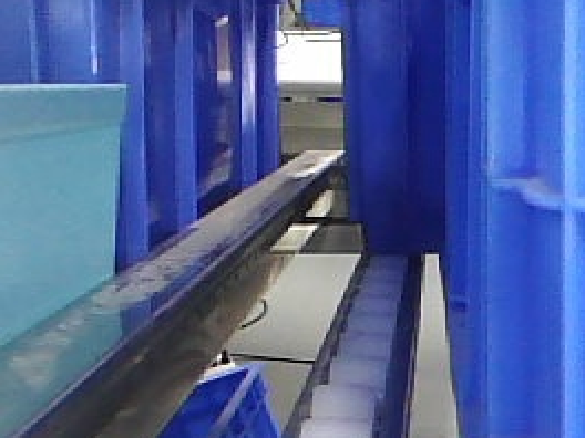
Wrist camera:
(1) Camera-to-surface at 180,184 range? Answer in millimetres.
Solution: 591
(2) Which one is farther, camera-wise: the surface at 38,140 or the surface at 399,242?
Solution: surface at 399,242
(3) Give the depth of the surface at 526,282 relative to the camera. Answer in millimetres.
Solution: 222
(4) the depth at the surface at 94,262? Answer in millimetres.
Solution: 471
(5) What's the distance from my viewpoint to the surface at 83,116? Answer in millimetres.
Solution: 455
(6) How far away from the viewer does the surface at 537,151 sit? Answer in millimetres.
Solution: 212
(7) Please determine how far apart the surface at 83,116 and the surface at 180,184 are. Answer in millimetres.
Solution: 141
